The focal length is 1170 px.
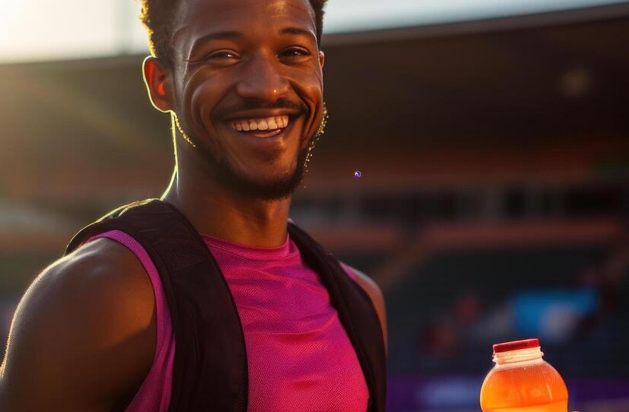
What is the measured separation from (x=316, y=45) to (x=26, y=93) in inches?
1145

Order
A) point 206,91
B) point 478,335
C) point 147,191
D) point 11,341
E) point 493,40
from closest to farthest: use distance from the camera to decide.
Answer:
1. point 11,341
2. point 206,91
3. point 493,40
4. point 478,335
5. point 147,191

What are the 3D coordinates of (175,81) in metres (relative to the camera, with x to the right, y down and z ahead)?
(-0.29, -0.26, 2.45)

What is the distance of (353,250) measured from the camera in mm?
39215

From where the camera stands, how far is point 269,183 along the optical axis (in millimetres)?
2405

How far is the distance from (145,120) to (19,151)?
689 cm

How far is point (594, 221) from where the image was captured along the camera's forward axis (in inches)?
1426

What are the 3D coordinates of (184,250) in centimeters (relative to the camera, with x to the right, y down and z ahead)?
(-24, 8, 220)

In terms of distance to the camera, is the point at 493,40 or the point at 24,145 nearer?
the point at 493,40

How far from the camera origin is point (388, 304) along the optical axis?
34261 mm

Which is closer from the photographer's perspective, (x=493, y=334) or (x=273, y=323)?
(x=273, y=323)

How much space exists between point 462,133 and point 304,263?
3371cm

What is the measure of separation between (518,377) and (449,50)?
2454cm

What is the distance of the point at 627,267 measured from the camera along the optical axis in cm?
3361

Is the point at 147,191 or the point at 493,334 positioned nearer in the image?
the point at 493,334

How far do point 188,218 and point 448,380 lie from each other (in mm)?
22539

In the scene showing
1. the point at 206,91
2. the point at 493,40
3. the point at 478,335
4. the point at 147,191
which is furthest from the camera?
the point at 147,191

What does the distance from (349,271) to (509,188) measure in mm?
35370

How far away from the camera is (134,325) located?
6.67ft

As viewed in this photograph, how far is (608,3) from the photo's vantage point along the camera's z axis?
22.2 metres

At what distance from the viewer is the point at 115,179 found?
41.0m

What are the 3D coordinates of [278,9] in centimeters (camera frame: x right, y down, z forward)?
(-7, -40, 239)

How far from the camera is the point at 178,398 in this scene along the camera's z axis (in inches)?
81.5
